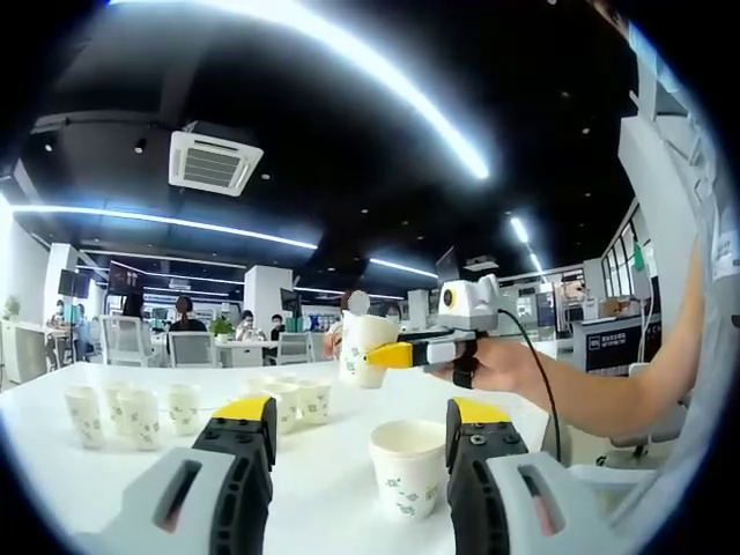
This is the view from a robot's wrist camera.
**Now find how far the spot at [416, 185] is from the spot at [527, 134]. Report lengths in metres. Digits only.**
1.56

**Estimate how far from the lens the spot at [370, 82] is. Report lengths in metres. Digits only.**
1.41

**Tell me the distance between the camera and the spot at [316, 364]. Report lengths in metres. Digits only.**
1.26

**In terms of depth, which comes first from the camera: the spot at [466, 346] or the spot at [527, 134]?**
spot at [466, 346]

